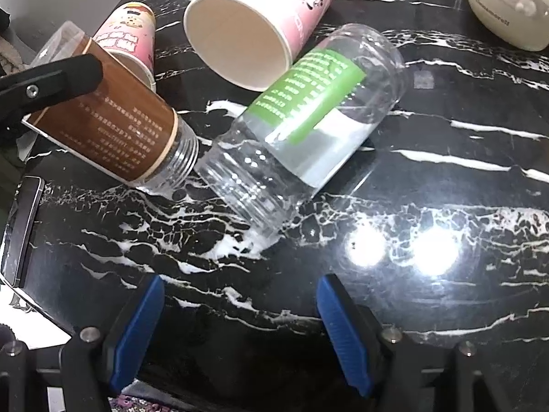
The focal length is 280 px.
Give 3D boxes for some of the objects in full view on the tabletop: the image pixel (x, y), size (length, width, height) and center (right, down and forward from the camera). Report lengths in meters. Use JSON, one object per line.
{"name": "clear jar with green label", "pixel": [299, 132], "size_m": [0.126, 0.047, 0.061], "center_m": [0.026, -0.041, 0.153]}

